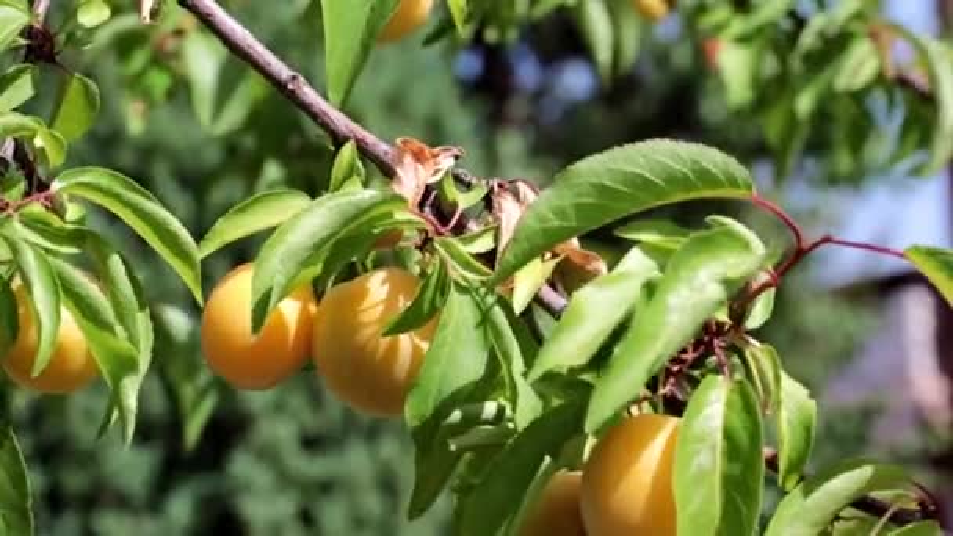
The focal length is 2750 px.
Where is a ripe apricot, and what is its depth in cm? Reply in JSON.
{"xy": [365, 344], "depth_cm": 84.1}
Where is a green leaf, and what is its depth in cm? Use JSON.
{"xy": [619, 193], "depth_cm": 76.9}
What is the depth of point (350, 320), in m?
0.847
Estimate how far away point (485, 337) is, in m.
0.815
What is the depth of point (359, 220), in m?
0.804
